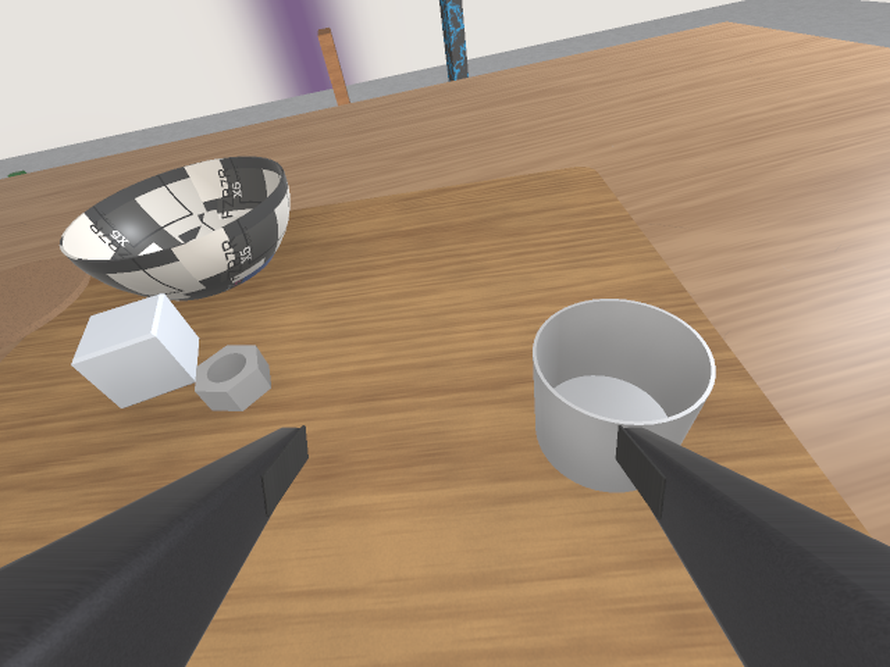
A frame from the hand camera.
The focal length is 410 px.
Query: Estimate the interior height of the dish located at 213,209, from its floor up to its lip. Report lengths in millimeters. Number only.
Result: 41
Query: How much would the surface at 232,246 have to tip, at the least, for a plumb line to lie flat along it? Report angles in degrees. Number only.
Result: 15
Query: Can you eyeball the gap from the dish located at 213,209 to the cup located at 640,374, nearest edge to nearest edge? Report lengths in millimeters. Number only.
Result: 165
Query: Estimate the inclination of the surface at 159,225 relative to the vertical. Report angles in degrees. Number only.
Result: 32
